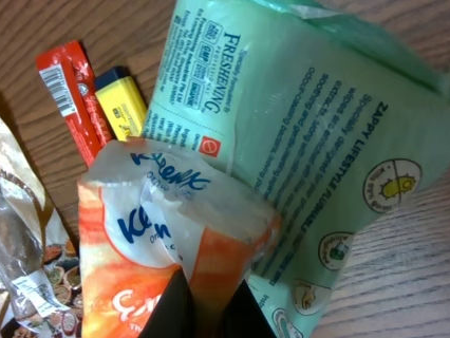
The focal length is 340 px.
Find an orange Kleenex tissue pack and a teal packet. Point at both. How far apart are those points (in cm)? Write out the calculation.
Orange Kleenex tissue pack: pixel (172, 218), depth ≈ 7.8 cm
Teal packet: pixel (314, 110), depth ≈ 7.5 cm
Difference in the image plane ≈ 3.9 cm
Depth difference = 7.8 - 7.5 = 0.3 cm
Total distance = √(difference in the image plane² + depth difference²) = √(3.9² + 0.3²) = 3.9 cm
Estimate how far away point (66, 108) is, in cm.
22.2
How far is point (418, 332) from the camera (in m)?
0.199
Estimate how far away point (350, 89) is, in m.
0.071
